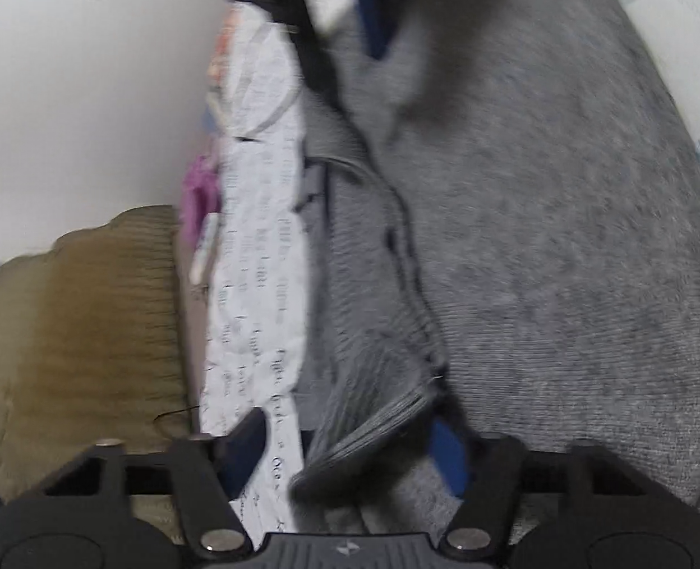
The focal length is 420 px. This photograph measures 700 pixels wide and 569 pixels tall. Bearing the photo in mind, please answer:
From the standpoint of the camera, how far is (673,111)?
0.325ft

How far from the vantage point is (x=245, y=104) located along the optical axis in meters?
0.636

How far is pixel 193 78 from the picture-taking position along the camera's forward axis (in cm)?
182.1

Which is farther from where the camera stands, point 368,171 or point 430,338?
point 368,171

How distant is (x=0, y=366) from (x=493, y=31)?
4.158 feet

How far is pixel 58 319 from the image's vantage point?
1084 millimetres

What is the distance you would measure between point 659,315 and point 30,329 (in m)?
1.387

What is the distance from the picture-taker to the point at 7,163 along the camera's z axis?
158.8cm

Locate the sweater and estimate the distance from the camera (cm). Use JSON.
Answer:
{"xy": [548, 224], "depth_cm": 14.5}

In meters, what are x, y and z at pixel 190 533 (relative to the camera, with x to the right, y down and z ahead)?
(-0.027, 0.041, 0.057)

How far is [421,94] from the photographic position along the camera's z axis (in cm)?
21.6

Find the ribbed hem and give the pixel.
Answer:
[379,420]

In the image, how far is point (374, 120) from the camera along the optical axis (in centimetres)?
24.8

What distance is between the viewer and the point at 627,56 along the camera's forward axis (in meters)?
0.112

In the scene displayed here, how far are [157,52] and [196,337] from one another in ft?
4.968

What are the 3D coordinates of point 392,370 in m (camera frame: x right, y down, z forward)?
(0.019, 0.039, 0.186)

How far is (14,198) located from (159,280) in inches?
45.38

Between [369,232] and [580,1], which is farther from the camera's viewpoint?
[369,232]

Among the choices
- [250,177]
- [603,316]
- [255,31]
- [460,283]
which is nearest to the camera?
[603,316]
